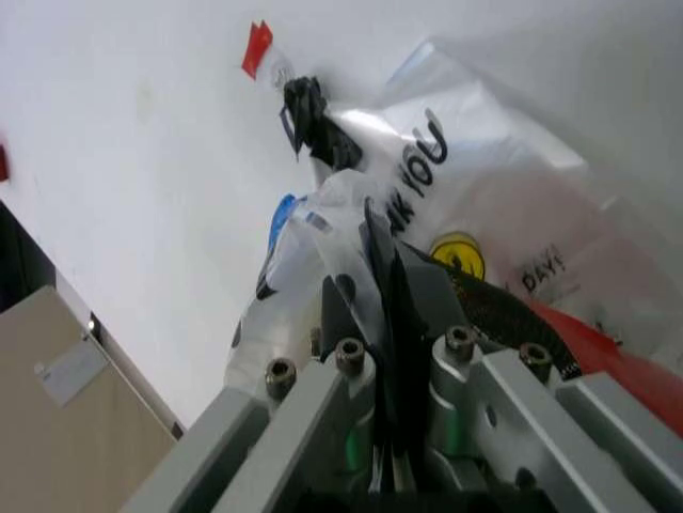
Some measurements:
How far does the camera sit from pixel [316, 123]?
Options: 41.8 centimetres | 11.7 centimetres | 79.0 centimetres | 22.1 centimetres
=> 41.8 centimetres
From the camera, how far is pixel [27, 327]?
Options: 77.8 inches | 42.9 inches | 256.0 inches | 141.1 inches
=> 77.8 inches
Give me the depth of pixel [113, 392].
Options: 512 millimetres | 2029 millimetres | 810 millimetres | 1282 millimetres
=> 2029 millimetres
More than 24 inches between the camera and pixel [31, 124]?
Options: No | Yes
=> Yes
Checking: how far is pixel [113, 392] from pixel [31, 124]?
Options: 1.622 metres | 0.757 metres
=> 1.622 metres
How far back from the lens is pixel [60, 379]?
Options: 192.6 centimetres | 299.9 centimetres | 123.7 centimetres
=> 192.6 centimetres
